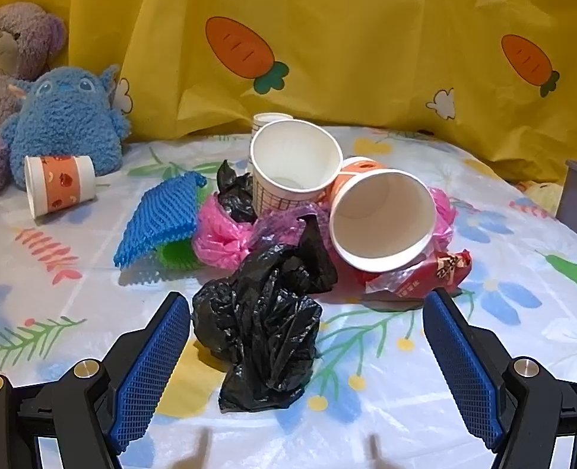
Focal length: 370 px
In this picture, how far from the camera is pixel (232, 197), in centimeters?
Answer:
Close to 30.9 centimeters.
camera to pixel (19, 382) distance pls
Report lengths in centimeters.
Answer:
16.9 centimeters.
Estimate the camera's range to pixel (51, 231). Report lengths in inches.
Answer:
About 12.9 inches.
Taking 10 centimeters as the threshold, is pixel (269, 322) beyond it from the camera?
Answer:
yes
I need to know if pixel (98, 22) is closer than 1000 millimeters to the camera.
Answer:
yes
